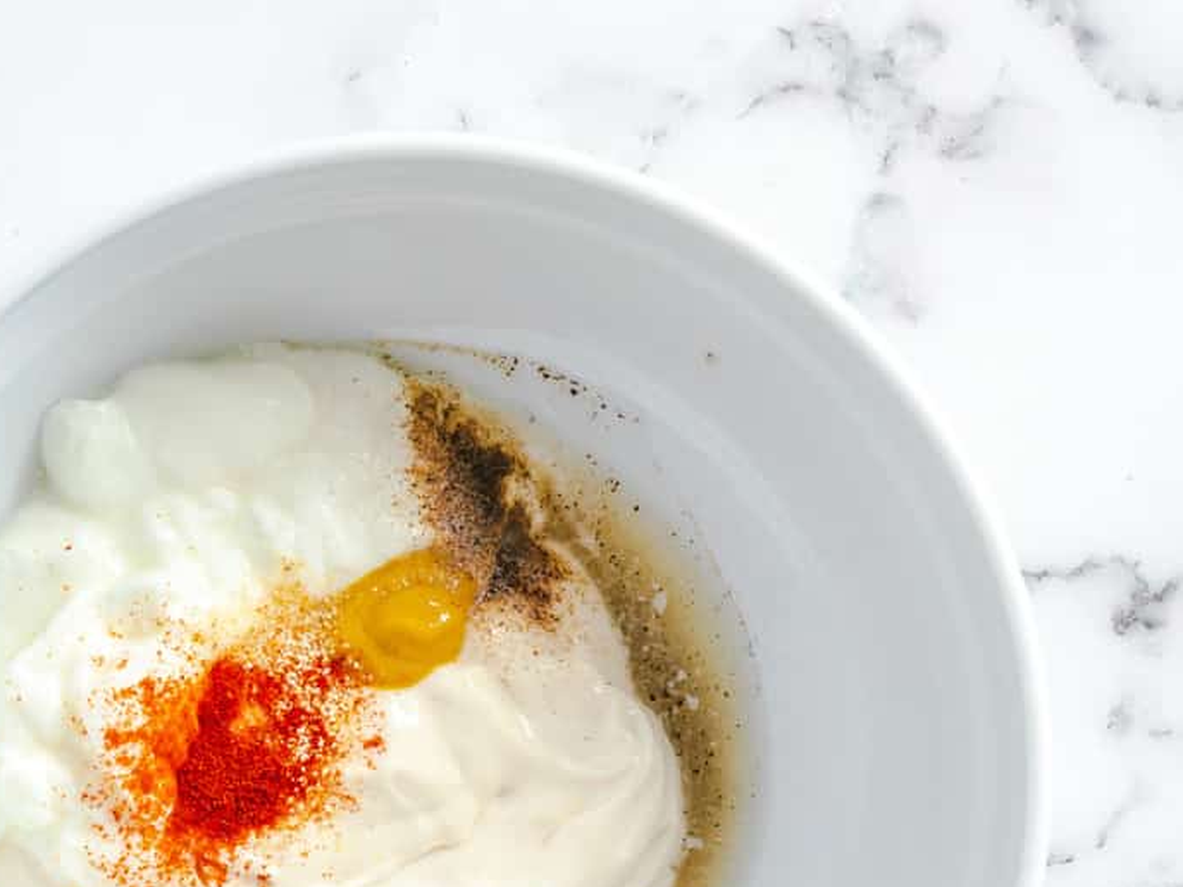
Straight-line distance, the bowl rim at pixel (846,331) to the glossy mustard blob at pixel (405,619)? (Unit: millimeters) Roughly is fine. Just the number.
79
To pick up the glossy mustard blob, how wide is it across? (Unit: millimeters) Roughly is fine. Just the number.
21
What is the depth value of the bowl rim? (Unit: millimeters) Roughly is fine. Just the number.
424
